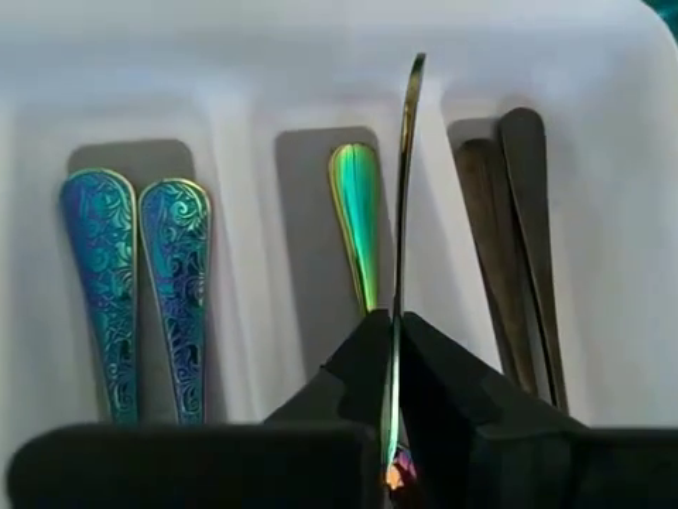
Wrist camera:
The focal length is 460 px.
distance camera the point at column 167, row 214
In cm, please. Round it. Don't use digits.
thirteen centimetres
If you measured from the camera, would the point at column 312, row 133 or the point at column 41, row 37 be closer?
the point at column 41, row 37
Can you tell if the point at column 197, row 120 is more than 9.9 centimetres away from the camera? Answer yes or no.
yes
